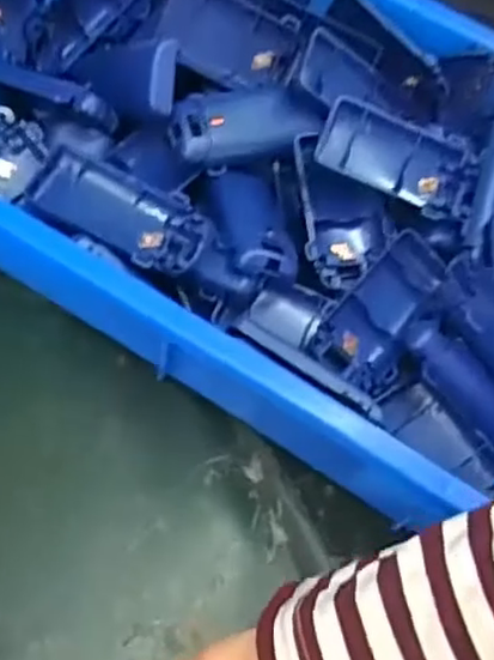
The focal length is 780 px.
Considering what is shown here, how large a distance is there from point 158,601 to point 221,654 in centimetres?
11.5

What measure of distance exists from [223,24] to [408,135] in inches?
5.13

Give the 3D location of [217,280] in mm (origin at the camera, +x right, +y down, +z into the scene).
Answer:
(-18, -26, 440)

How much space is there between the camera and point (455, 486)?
1.191 feet

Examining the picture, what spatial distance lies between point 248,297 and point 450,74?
7.92 inches

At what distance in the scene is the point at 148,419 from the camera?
0.435 m

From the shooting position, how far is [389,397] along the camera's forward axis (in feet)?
1.441

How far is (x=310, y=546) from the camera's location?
411 mm

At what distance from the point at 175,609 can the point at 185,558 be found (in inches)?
1.06

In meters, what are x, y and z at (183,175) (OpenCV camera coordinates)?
(-0.039, -0.090, 0.472)

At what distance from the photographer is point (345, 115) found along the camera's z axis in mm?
472

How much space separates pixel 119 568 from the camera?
392mm

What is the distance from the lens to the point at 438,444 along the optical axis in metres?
0.434

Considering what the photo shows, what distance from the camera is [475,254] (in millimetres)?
458

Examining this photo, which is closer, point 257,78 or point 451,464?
point 451,464

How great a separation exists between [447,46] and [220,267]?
201 millimetres

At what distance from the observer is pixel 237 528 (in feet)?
1.358

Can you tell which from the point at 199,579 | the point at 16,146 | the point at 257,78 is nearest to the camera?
the point at 199,579

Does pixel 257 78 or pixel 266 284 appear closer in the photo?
pixel 266 284

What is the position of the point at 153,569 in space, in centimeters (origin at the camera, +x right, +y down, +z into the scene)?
(-4.9, 12.6, 39.5)

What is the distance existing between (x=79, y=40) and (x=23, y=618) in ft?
1.189

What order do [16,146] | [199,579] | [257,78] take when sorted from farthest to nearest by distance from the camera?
1. [257,78]
2. [16,146]
3. [199,579]
